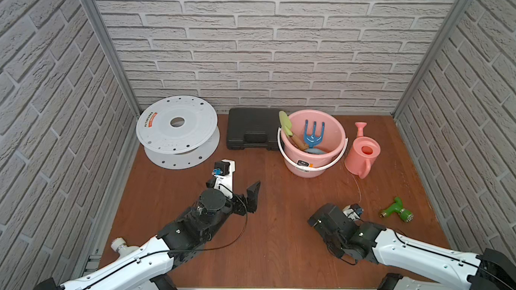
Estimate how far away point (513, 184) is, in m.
0.70
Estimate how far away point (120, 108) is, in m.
1.12
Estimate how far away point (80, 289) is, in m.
0.44
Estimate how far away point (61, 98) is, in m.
0.77
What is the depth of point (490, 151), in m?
0.77
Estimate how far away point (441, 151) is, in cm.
97.9
